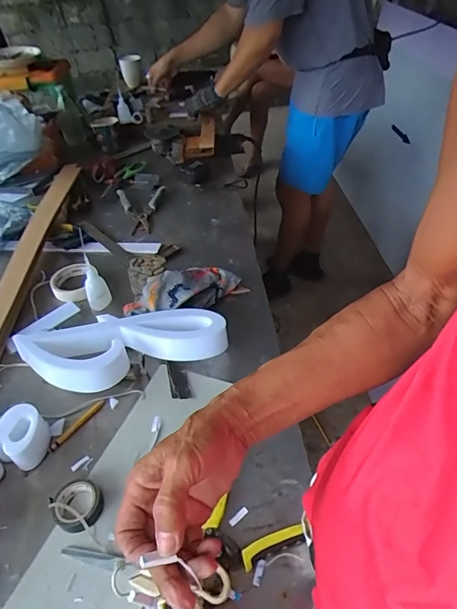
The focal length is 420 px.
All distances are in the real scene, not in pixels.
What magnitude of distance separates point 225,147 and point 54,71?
680 millimetres

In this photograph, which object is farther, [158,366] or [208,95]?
[208,95]

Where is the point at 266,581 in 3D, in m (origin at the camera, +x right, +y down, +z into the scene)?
(0.041, 0.294, 0.450)

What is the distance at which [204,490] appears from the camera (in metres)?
0.36

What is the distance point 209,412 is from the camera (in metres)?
0.36

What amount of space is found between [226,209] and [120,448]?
639 millimetres

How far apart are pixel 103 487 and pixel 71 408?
0.14 metres

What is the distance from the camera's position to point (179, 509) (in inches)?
12.12

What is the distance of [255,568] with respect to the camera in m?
0.46

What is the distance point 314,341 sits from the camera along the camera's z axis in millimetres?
410

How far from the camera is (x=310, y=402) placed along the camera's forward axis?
0.40 metres

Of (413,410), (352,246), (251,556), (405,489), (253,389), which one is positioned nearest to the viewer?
(405,489)

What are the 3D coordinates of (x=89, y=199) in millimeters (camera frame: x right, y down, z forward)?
(-346, -261, 1053)

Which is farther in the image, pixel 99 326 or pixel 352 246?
pixel 352 246

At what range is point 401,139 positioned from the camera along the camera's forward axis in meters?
1.99

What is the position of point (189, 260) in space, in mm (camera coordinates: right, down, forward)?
(-81, -91, 876)

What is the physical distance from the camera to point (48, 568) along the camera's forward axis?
468 millimetres

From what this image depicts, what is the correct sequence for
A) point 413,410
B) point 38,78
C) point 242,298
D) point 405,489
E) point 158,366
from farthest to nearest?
point 38,78 > point 242,298 > point 158,366 > point 413,410 > point 405,489

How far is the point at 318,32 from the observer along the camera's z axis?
1194 millimetres

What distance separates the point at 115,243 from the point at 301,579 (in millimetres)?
720

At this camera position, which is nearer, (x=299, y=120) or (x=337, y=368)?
(x=337, y=368)

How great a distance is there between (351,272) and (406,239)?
0.43m

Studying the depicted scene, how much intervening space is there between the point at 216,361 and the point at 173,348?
0.254 feet
